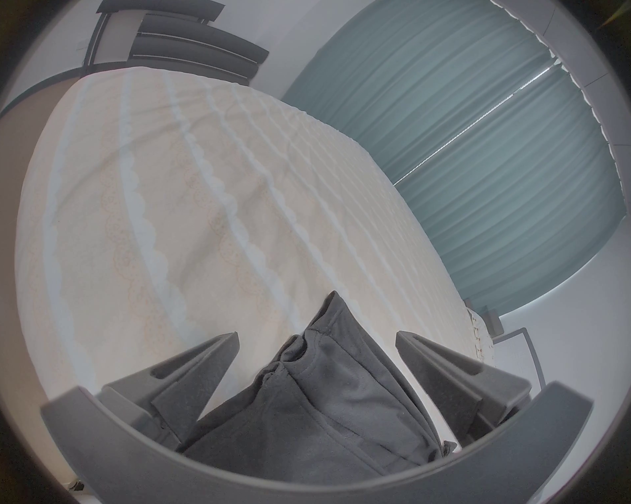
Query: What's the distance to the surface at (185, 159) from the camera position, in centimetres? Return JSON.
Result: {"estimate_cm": 14.1}
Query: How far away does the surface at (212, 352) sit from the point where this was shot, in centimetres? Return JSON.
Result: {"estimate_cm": 6.5}
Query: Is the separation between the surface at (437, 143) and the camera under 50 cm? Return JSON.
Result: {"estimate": false}
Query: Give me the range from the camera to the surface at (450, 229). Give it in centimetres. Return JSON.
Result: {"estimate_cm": 124.7}
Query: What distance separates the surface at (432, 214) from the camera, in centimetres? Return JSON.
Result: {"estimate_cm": 129.6}
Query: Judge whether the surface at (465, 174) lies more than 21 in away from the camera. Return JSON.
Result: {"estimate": true}
